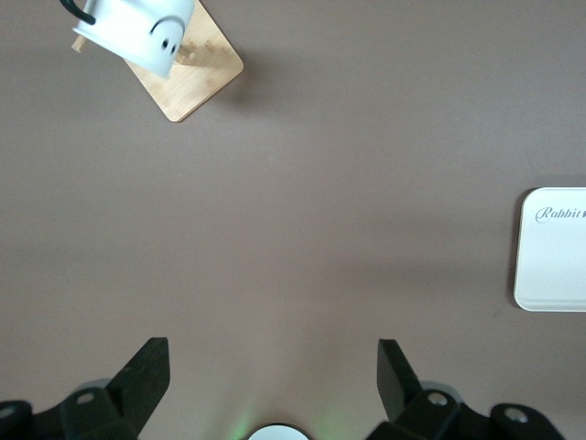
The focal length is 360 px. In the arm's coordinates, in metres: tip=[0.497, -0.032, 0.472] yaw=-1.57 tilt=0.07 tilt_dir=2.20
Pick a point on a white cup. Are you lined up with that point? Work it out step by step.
White cup: at (143, 31)
Spot straight below the gripper: (306, 223)
Error right in the image ~ -0.140 m
Error up in the image ~ 0.220 m
Image right, in the arm's axes = (cos(yaw), sin(yaw)) = (cos(-1.57), sin(-1.57)) = (0.001, -1.000)
Image up, in the arm's axes = (-sin(yaw), cos(yaw)) = (1.000, 0.001)
Move = error right * image right + error up * image up = -0.140 * (0.001, -1.000) + 0.220 * (1.000, 0.001) = (0.220, 0.140) m
Goal = tip + move = (0.497, -0.032) + (0.220, 0.140) = (0.717, 0.108) m
Length of the move = sqrt(0.220**2 + 0.140**2) = 0.261 m
Lined up (within 0.02 m)? 0.261 >= 0.02, so no
